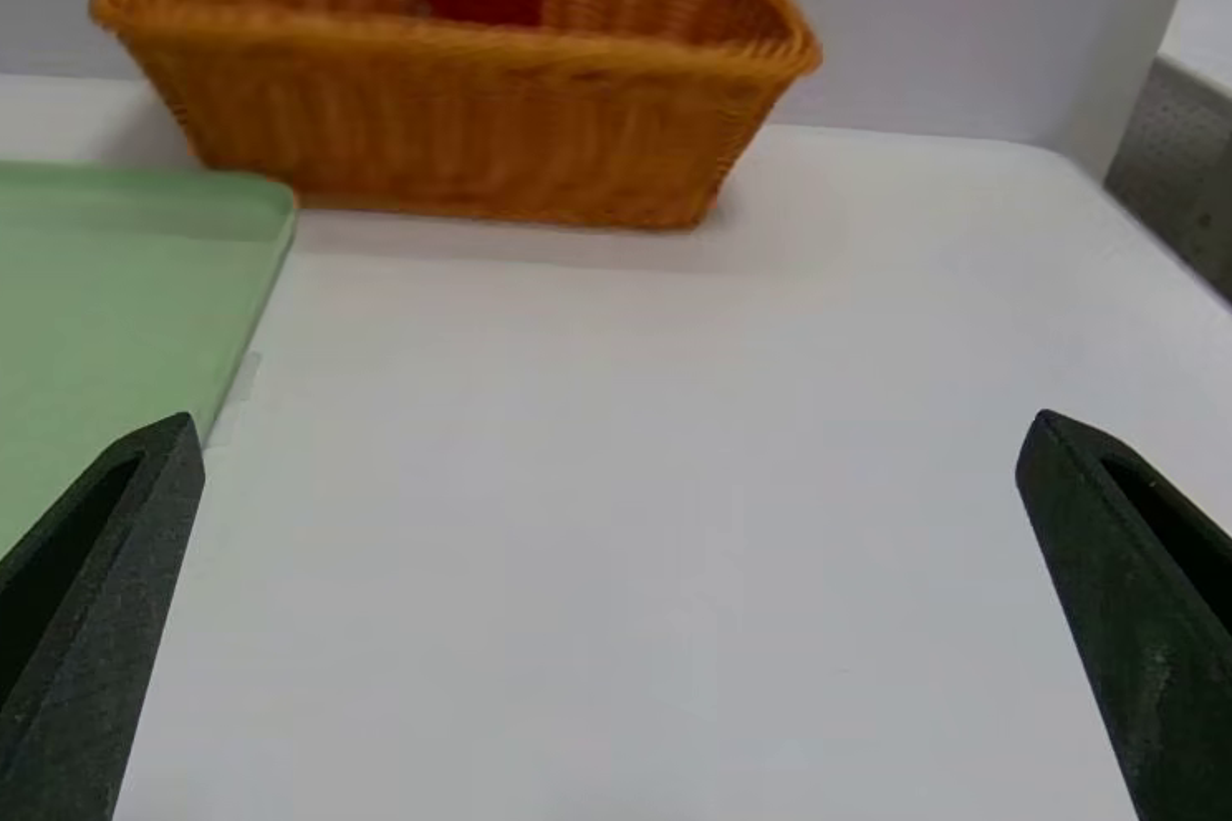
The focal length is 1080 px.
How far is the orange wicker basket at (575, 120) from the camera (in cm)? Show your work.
Real size: about 25.5 cm
Opposite edges: (129, 50), (776, 99)
Apparent size = sqrt((776 - 129)^2 + (99 - 50)^2) = 649 px
Distance = focal length * real size / apparent size = 1080 * 25.5 / 649 = 42.4 cm
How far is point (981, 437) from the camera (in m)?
0.365
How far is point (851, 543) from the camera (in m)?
0.316
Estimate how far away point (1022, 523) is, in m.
0.329
